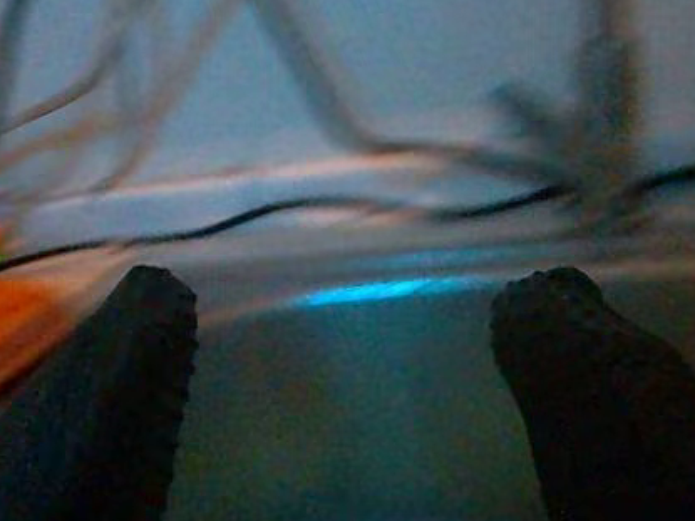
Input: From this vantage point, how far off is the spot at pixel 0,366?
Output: ~27.4 cm
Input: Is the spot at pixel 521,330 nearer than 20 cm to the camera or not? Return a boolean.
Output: true
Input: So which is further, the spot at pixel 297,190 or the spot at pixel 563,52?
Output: the spot at pixel 297,190
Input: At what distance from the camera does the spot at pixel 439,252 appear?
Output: ~34.7 cm
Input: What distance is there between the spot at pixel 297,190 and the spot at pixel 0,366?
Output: ~20.4 cm
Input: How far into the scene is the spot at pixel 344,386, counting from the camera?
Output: ~34.0 cm
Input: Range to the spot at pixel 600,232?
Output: ~33.7 cm
